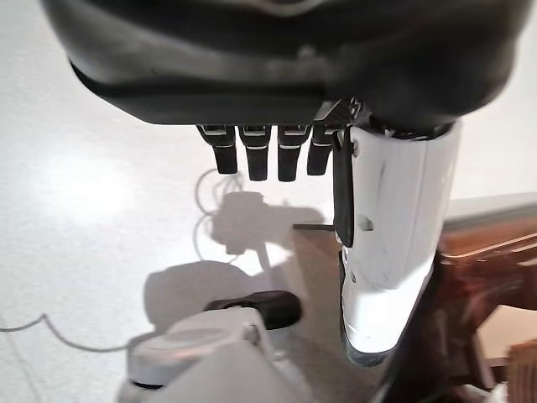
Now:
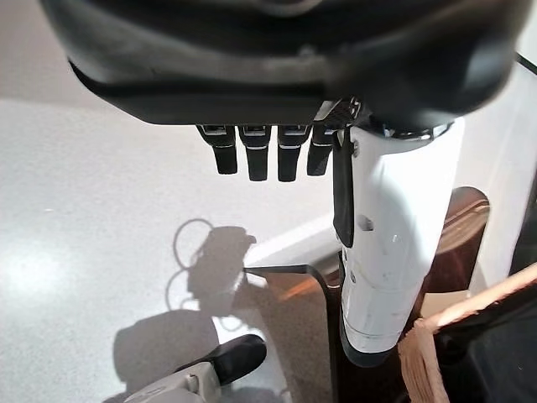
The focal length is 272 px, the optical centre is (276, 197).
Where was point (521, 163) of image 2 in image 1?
out of view
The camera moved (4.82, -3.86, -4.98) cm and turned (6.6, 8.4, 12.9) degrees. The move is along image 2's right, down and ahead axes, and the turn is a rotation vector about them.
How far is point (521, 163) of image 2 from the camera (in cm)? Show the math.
Same point in image 1: out of view, so can't triangulate
Estimated depth ≈ 97.5 cm
